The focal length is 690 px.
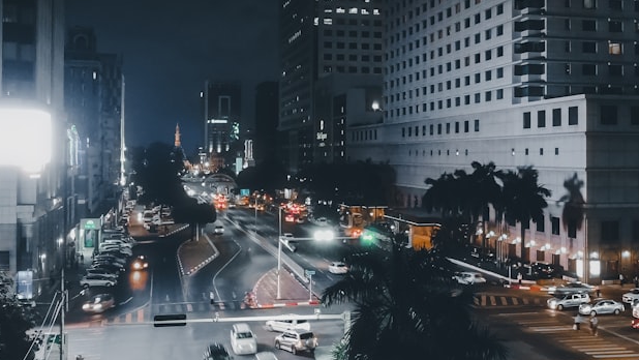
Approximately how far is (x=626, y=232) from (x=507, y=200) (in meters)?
12.2

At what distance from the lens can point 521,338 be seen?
4310cm

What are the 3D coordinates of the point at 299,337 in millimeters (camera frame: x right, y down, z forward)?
(-1094, 8976, 40335)

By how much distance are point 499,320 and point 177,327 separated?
22.1 m

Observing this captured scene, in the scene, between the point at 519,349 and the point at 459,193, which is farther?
the point at 459,193

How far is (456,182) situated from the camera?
78335 mm

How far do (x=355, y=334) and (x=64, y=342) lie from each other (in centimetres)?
1697

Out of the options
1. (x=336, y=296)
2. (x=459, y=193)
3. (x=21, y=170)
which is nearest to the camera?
(x=336, y=296)

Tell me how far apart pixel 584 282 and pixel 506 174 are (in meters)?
14.3

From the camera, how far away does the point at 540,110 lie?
78.1 metres

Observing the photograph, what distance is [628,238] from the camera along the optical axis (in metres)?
68.8

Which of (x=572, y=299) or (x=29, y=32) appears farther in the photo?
(x=29, y=32)

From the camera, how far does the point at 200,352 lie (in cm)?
4108

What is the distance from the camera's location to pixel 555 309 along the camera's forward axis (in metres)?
52.6

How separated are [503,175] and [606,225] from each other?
12.1 meters

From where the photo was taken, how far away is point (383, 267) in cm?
2154

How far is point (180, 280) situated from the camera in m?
66.3

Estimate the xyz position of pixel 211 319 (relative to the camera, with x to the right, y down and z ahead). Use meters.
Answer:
(-7.49, 9.69, 49.73)

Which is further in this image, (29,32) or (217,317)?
(29,32)

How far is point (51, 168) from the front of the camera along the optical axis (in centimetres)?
7116

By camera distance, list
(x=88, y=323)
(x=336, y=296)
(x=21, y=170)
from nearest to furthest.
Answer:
(x=336, y=296) < (x=88, y=323) < (x=21, y=170)

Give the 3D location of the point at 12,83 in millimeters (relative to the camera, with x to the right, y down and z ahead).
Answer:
(-28289, -9025, 65615)

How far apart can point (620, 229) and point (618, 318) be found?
21.4m
